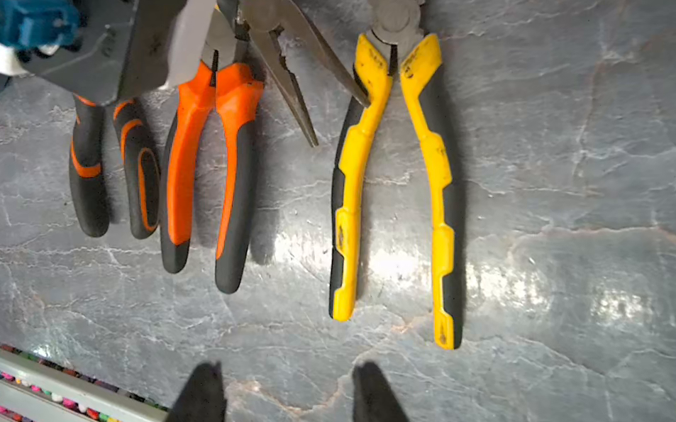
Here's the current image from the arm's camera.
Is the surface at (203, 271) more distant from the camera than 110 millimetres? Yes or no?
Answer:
yes
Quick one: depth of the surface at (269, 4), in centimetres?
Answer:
The depth is 19.9 centimetres.
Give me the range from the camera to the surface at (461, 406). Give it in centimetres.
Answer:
Maybe 24.7 centimetres.
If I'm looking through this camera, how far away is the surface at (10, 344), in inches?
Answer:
14.2 inches, roughly.
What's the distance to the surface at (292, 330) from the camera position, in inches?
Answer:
Depth: 10.5 inches.
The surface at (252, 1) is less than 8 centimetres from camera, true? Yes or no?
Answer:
no
